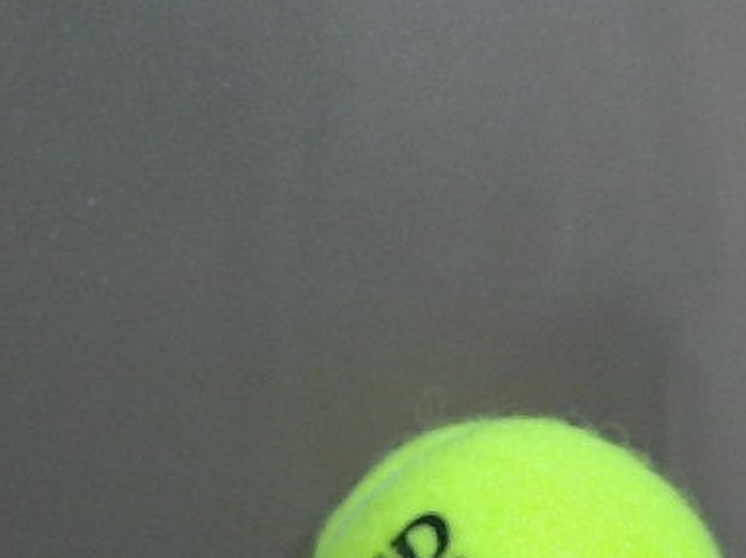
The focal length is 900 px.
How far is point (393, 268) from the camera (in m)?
0.177
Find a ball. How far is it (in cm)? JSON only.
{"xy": [498, 523], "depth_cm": 12.0}
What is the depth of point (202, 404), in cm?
16.7
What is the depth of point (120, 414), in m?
0.163
